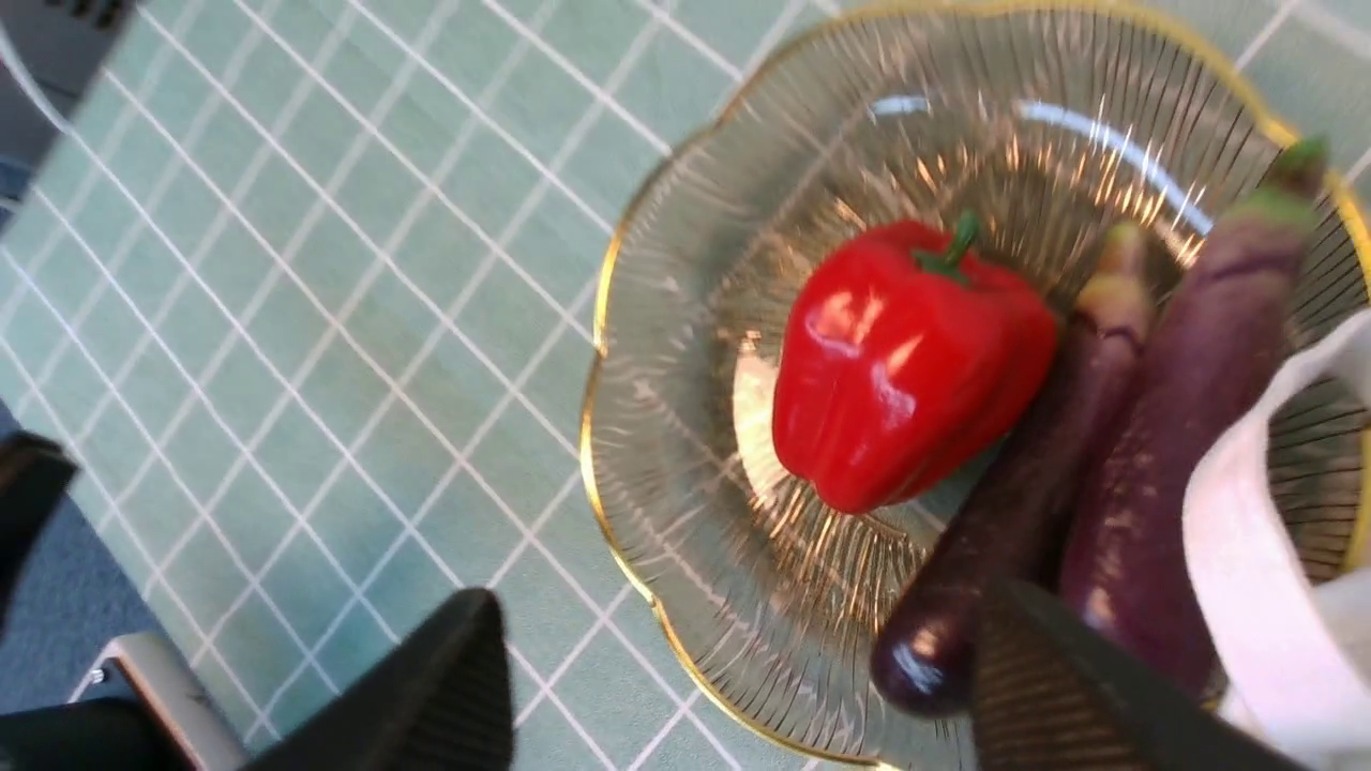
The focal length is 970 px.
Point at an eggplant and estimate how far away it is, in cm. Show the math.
Position in the image: (1007, 531)
Edges: (904, 710), (1145, 288)
Apparent size = √((1145 − 904)² + (710 − 288)²) = 486 px
Actual size ≈ 13.9 cm
Depth = focal length × actual size ÷ apparent size = 970 × 13.9 ÷ 486 = 27.7 cm
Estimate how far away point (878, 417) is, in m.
0.273
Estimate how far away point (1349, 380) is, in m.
0.255
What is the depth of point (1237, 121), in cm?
28.2
